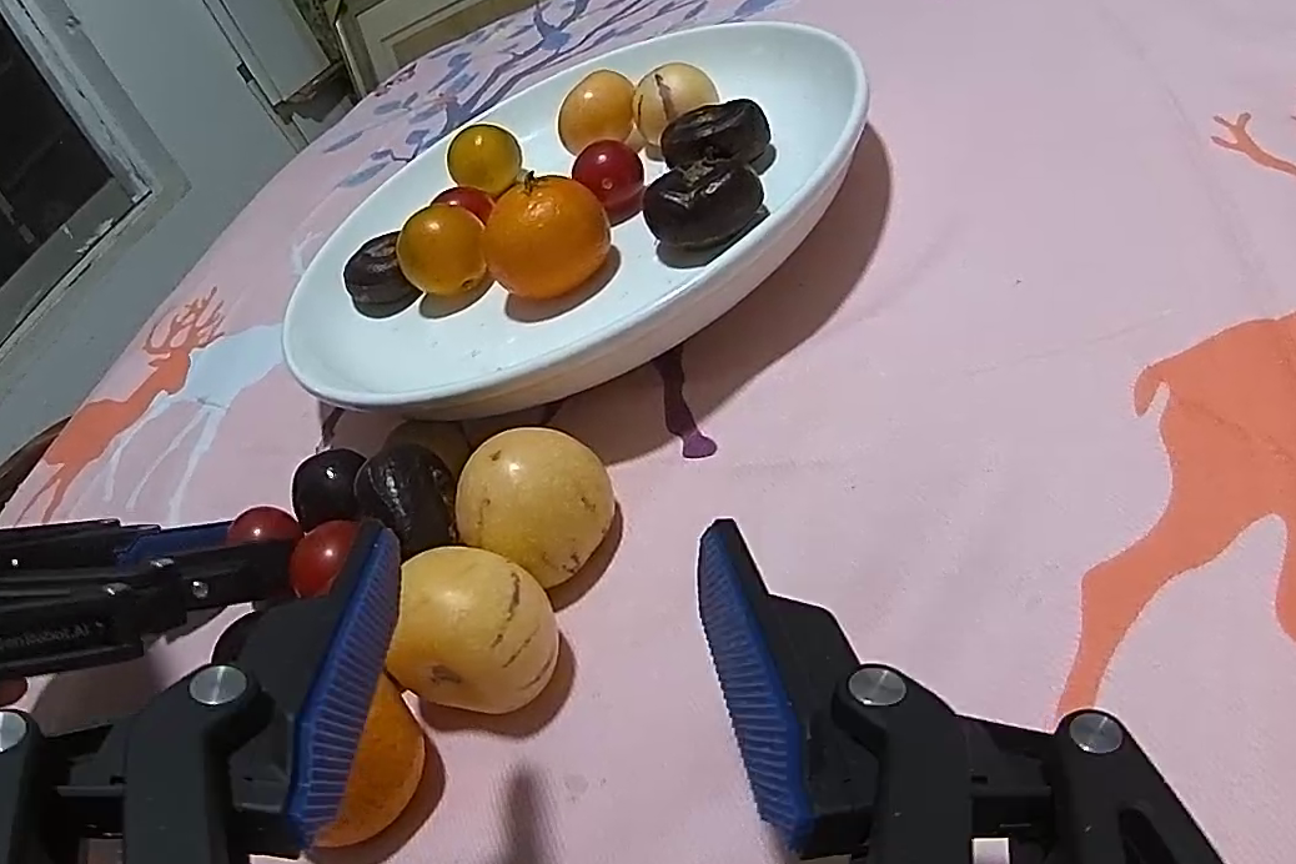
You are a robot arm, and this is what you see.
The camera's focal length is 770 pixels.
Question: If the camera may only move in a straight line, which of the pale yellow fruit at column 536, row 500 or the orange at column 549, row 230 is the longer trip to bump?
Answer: The orange

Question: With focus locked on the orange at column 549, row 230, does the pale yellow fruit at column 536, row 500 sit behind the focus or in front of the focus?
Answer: In front of the focus

